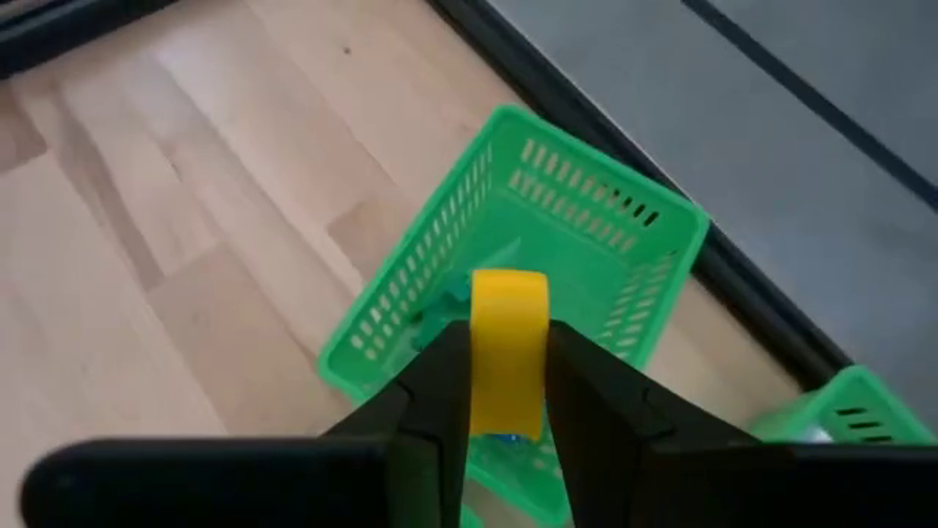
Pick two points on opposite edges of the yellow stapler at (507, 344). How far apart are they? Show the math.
True size ≈ 3.5 cm
Edge pixels: (503, 433), (512, 270)
Apparent size = √((512 − 503)² + (433 − 270)²) = 163 px
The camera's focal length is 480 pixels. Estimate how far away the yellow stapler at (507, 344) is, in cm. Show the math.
Distance = focal length × true size ÷ apparent size = 480 × 3.5 ÷ 163 = 10.3 cm
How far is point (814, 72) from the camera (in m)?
1.04
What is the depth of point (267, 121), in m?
0.28
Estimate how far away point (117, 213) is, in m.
0.26
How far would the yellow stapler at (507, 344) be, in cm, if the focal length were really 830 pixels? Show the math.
Distance = focal length × true size ÷ apparent size = 830 × 3.5 ÷ 163 = 17.8 cm
